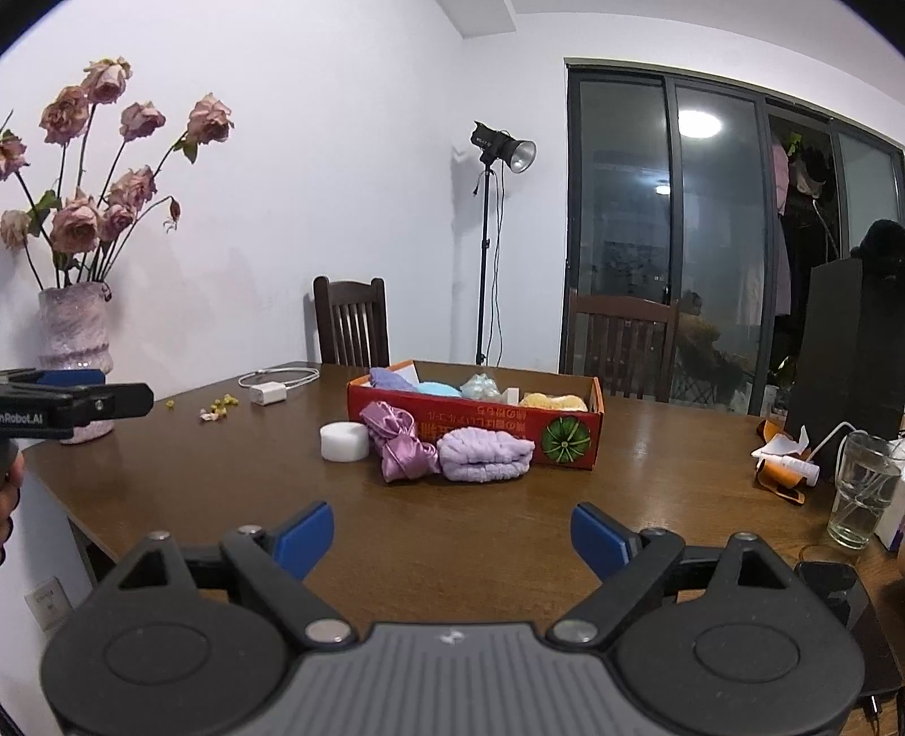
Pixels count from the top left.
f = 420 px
Prompt: Give an estimate of the distance between the white charger located at (268,393) and the studio lamp located at (504,149).
Response: Roughly 1.653 m in a straight line.

Prompt: Before I go further, how long is the purple towel?
Response: It measures roughly 0.103 m.

Prompt: How far is the studio lamp from me, looking through this camera?
Response: The camera is 1.690 m from the studio lamp.

Prompt: Tell me the distance from the camera to the purple towel.
Response: Estimated at 0.438 m.

